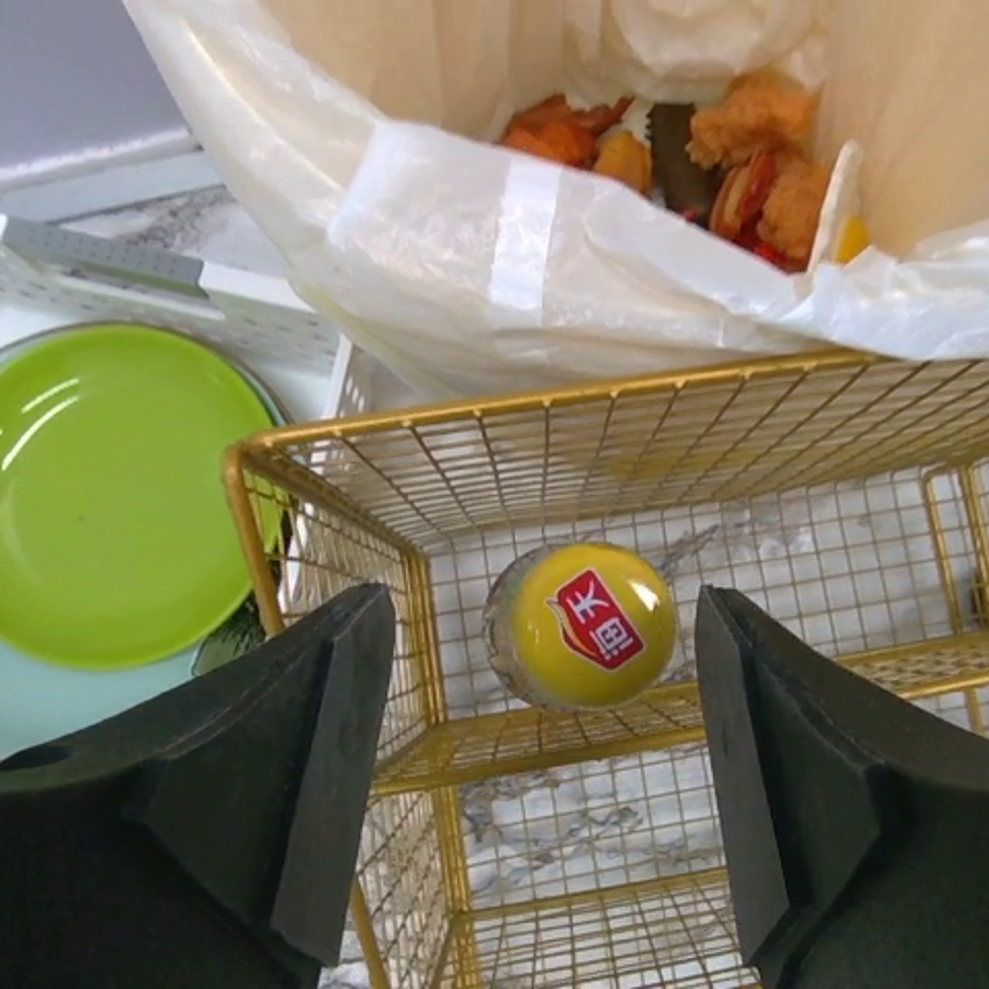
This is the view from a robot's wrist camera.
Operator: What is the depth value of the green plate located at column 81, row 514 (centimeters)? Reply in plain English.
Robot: 36.0 cm, roughly.
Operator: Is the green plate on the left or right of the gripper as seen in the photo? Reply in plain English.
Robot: My answer: left.
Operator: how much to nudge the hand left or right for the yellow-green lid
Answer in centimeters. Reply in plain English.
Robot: Approximately 1.0 cm to the right.
